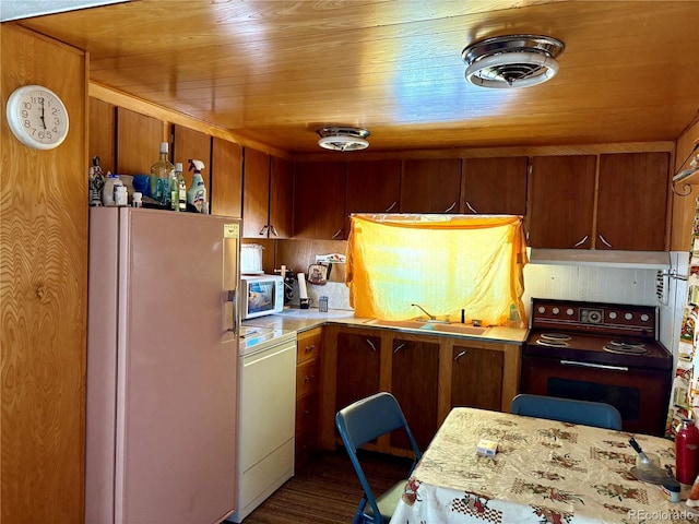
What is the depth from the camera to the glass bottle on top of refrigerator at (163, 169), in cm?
235.4
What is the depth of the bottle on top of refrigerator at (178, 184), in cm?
237.9
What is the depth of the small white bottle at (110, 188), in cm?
208.2
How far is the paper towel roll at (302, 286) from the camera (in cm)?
412.5
